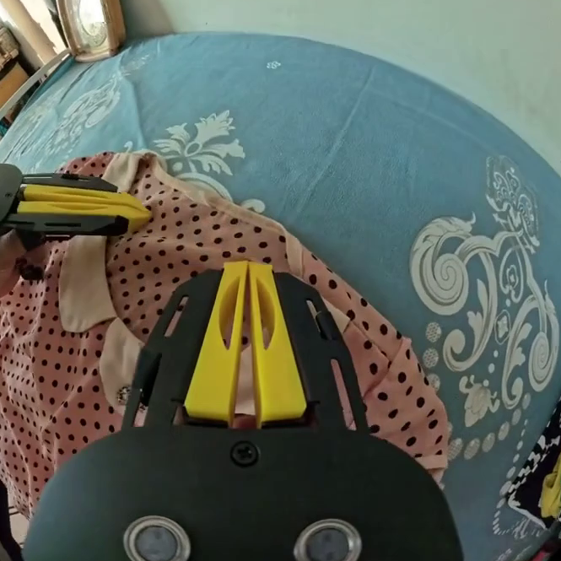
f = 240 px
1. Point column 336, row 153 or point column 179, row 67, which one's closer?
point column 336, row 153
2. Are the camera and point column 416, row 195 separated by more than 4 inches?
yep
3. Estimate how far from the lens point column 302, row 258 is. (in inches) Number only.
7.8
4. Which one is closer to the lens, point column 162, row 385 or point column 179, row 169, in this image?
point column 162, row 385
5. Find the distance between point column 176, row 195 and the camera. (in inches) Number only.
9.1
